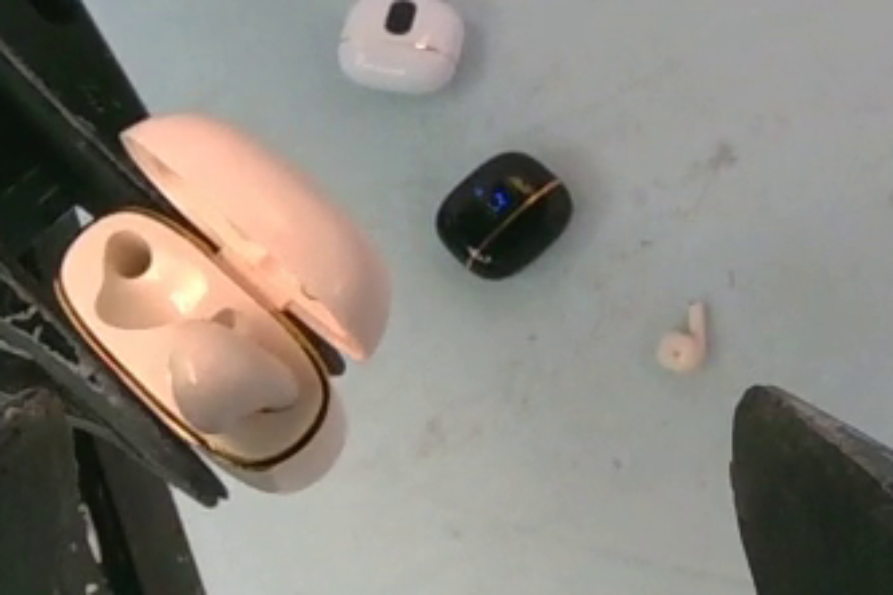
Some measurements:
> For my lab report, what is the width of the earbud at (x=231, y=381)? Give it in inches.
~0.6 inches
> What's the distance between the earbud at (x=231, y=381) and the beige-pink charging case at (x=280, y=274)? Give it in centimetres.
~1.7 centimetres
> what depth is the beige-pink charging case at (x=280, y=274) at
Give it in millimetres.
~165 millimetres
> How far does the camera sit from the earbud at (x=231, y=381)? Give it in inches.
~6.5 inches
